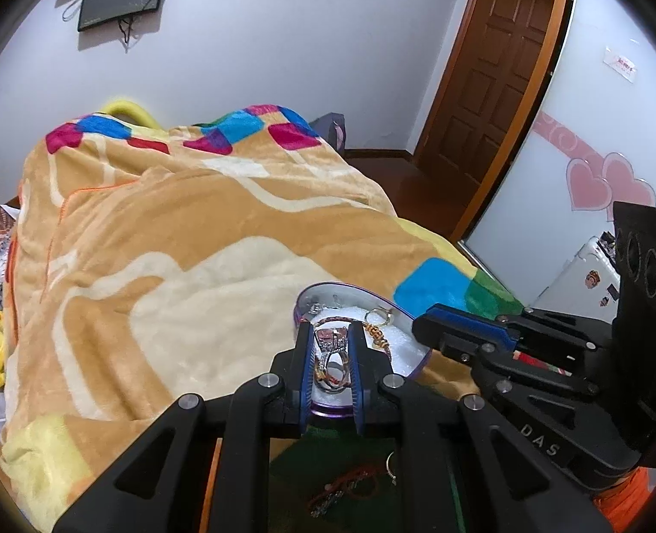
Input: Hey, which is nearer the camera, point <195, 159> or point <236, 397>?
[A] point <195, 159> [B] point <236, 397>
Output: B
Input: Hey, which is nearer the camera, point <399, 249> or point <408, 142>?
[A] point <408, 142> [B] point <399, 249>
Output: B
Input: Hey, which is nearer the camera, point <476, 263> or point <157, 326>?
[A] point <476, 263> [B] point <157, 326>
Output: B
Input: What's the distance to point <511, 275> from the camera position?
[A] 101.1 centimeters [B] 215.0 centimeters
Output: A
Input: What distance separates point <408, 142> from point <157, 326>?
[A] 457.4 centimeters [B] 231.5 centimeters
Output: B
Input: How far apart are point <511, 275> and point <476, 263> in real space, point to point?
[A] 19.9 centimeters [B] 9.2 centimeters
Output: A
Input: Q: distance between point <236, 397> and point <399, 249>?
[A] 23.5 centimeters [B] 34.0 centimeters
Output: A
